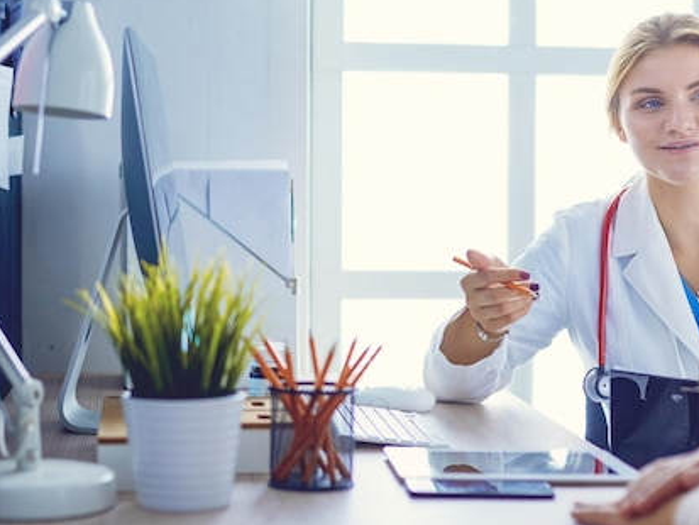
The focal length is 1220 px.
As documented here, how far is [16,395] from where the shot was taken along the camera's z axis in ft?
3.32

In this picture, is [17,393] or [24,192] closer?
[17,393]

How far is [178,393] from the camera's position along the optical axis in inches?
39.5

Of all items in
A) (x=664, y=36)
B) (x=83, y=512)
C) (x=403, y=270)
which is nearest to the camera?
(x=83, y=512)

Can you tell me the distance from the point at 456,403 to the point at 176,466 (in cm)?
83

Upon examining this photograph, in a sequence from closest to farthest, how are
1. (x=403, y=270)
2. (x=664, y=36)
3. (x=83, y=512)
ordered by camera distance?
(x=83, y=512) < (x=664, y=36) < (x=403, y=270)

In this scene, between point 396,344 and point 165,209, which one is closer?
point 165,209

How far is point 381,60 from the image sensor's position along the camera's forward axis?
98.9 inches

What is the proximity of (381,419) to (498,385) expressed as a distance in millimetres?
344

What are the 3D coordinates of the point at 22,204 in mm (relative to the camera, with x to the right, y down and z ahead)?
(-608, -109, 2261)

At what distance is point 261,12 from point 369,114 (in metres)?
0.33

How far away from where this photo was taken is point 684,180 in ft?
6.70

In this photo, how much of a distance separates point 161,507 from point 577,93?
1.78m

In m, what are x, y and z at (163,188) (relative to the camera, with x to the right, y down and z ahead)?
(-0.23, -0.09, 1.52)

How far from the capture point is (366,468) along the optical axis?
1.23 meters

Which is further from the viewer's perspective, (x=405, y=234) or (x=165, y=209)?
(x=405, y=234)

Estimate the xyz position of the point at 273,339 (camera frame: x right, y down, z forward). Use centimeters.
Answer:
(-14, 14, 222)

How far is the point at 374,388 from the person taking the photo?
66.1 inches

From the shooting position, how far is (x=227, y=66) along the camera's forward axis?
234cm

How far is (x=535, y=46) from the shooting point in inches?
101

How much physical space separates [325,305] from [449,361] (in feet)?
2.36

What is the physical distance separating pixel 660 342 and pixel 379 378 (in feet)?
2.46

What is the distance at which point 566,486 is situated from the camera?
1.15m
